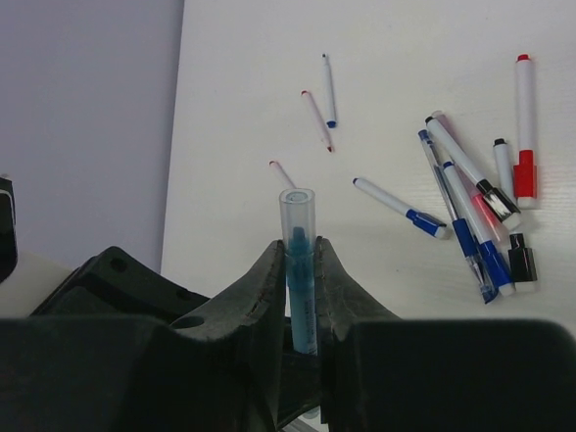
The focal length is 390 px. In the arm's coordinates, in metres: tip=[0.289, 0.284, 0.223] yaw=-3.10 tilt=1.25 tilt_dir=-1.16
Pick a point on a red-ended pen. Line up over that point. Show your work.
Red-ended pen: at (525, 174)
Going straight down, the gripper lands at: (502, 261)
Offset right in the picture ~ 0.023 m
Offset up in the picture ~ 0.057 m
Picture right, in the arm's axes = (cos(yaw), sin(yaw)) = (cos(-3.10), sin(-3.10)) = (-0.999, -0.042)
Picture up, in the arm's axes = (-sin(yaw), cos(yaw)) = (0.042, -0.999)
Move = offset right * picture right + offset up * picture up = 0.023 * (-0.999, -0.042) + 0.057 * (0.042, -0.999) = (-0.021, -0.058) m
Goal = tip + move = (0.289, 0.284) + (-0.021, -0.058) = (0.268, 0.226) m
Length of the move = sqrt((-0.021)**2 + (-0.058)**2) = 0.062 m
Lined up to begin with (within 0.02 m)? 0.062 >= 0.02, so no
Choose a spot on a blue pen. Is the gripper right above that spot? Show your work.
Blue pen: at (460, 225)
Going straight down, the gripper lands at: (502, 261)
Offset right in the picture ~ -0.029 m
Offset up in the picture ~ 0.028 m
Picture right, in the arm's axes = (cos(yaw), sin(yaw)) = (cos(-3.10), sin(-3.10)) = (-0.999, -0.042)
Picture up, in the arm's axes = (-sin(yaw), cos(yaw)) = (0.042, -0.999)
Move = offset right * picture right + offset up * picture up = -0.029 * (-0.999, -0.042) + 0.028 * (0.042, -0.999) = (0.030, -0.027) m
Goal = tip + move = (0.289, 0.284) + (0.030, -0.027) = (0.319, 0.257) m
Length of the move = sqrt(0.030**2 + (-0.027)**2) = 0.040 m
Lined up (within 0.02 m)? 0.040 >= 0.02, so no
